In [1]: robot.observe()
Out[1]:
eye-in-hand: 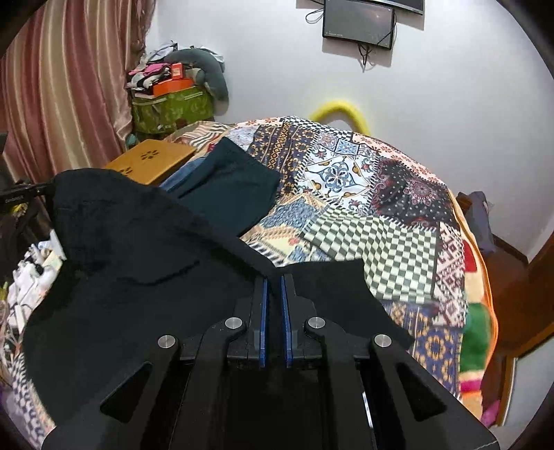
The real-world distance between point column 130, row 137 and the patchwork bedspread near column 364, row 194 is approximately 167.7 centimetres.
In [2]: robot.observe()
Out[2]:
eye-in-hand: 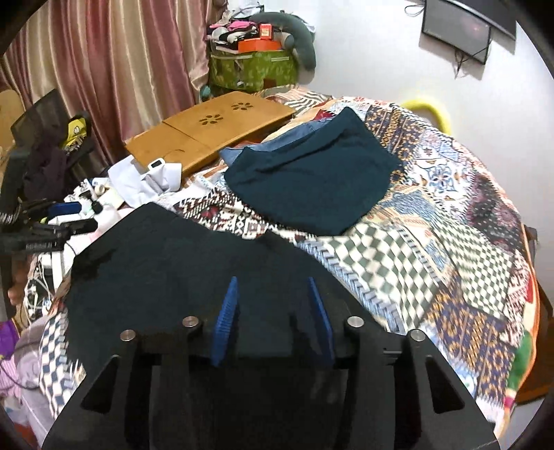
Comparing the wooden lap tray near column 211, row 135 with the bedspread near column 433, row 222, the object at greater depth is the wooden lap tray.
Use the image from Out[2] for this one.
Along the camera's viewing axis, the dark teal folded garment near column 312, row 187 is 35.6 centimetres out.
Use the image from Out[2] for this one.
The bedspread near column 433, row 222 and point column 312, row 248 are 21.9 centimetres apart.
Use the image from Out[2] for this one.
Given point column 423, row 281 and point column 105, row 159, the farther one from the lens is point column 105, row 159.
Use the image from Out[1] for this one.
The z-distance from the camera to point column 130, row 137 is 130.1 centimetres.
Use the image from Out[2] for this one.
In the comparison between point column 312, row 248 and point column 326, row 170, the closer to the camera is point column 312, row 248.
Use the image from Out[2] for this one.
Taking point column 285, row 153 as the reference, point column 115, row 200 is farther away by 13.2 centimetres.
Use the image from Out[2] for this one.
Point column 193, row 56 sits 112.4 centimetres from the camera.
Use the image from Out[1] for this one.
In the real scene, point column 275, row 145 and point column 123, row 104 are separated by 151.0 centimetres, point to point.
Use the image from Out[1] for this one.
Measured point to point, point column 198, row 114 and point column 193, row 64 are 40.0 centimetres apart.
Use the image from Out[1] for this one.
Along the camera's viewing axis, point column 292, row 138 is 57.8 centimetres out.
